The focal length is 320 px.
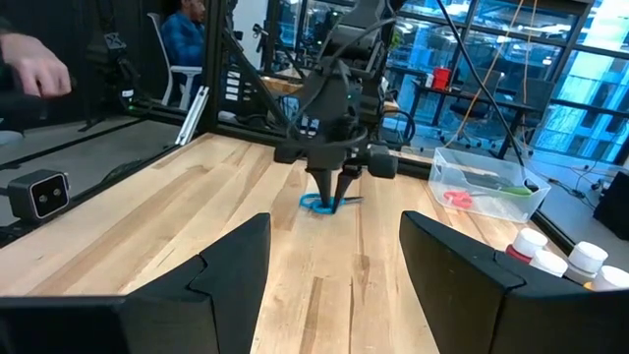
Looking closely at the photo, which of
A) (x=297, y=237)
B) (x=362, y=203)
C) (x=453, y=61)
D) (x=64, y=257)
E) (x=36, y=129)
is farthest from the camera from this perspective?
(x=453, y=61)

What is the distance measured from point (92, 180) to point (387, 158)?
217.8 cm

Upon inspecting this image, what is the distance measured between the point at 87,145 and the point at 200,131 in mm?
2304

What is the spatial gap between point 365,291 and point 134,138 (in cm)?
296.3

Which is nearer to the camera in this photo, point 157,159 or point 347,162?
point 347,162

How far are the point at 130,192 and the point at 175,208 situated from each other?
8.0cm

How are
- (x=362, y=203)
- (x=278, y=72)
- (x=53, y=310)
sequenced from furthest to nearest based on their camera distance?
(x=278, y=72) > (x=362, y=203) > (x=53, y=310)

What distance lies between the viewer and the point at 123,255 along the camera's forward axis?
0.35 metres

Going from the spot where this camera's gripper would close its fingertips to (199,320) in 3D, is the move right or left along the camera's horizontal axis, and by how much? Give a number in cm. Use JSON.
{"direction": "left", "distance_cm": 3.0}

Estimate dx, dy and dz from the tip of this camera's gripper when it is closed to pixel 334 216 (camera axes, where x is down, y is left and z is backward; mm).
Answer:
(49, -23, -402)

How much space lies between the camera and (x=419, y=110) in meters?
3.75

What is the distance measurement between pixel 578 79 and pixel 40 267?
4822mm

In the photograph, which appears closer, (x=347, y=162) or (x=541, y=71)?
(x=347, y=162)

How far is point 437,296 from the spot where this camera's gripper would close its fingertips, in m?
0.04

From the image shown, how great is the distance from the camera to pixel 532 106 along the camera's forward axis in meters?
3.76

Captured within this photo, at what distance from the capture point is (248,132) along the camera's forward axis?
2.503ft

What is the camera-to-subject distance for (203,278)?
0.06 metres

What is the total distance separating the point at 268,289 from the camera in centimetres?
34.2

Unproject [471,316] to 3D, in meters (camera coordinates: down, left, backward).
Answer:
(0.031, -0.034, -0.069)

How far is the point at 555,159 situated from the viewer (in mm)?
3915

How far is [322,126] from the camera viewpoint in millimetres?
447

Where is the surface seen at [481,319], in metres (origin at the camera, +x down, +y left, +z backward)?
(0.030, -0.035, -0.066)

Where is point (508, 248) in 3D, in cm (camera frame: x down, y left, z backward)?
(8.3, -21.9, -35.8)

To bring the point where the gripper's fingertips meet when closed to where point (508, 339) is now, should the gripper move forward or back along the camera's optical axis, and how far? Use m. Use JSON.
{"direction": "back", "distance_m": 0.051}

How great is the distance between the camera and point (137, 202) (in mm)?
444

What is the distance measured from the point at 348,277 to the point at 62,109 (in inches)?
126.72

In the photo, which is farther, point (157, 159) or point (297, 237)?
point (157, 159)
